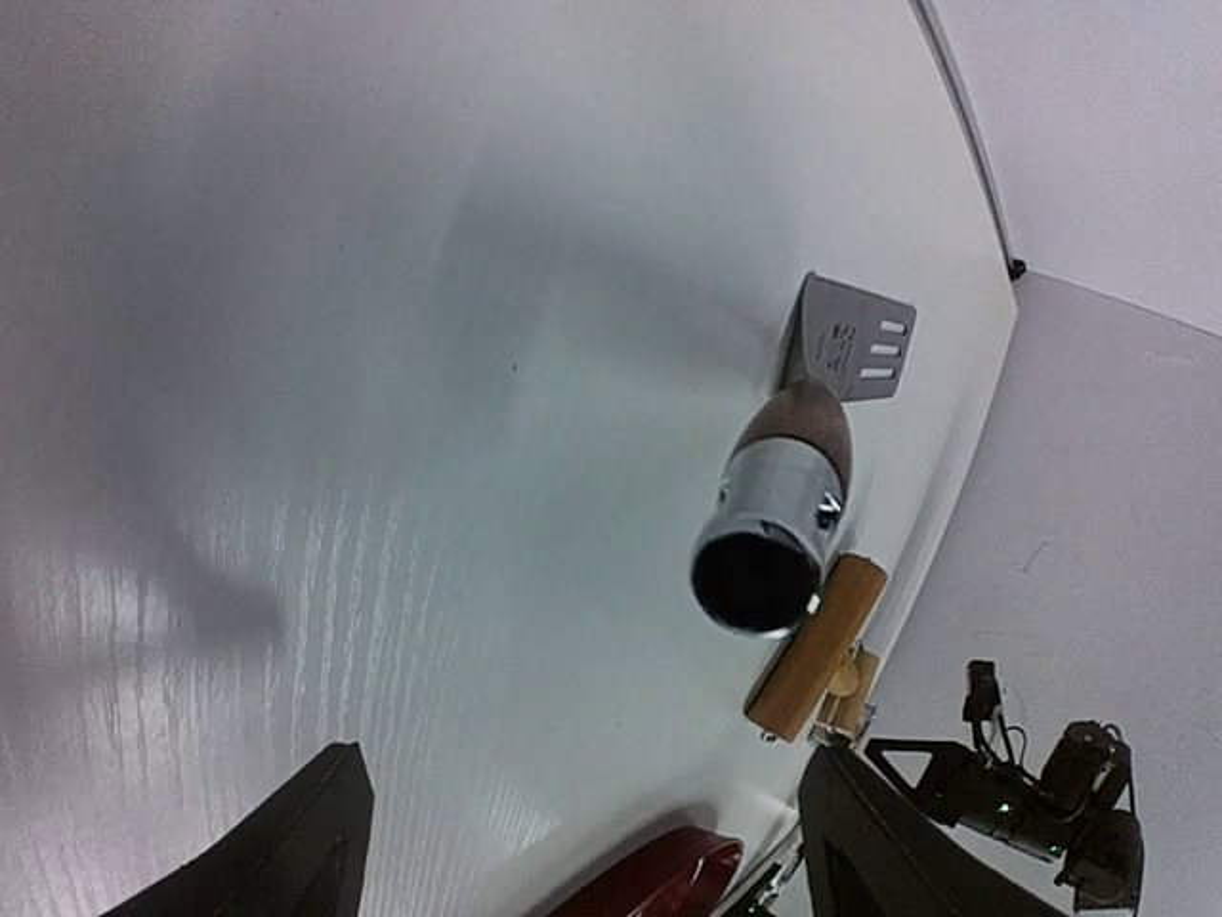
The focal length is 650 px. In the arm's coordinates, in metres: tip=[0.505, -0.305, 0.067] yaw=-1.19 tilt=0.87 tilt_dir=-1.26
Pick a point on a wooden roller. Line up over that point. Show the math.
Wooden roller: at (799, 679)
Spot straight below the gripper: (397, 622)
Gap right in the picture ≈ 0.187 m
Gap up in the picture ≈ -0.164 m
Picture right, in the arm's axes = (cos(yaw), sin(yaw)) = (cos(-1.19), sin(-1.19)) = (0.372, -0.928)
Picture up, in the arm's axes = (-sin(yaw), cos(yaw)) = (0.928, 0.372)
Move = gap right × picture right + gap up × picture up = 0.187 × (0.372, -0.928) + (-0.164) × (0.928, 0.372) = (-0.083, -0.235) m
New position = tip + move = (0.505, -0.305) + (-0.083, -0.235) = (0.422, -0.540) m
Distance to move = √((-0.083)² + (-0.235)²) = 0.249 m
Lined up already (within 0.02 m)? 0.249 ≥ 0.02, so no
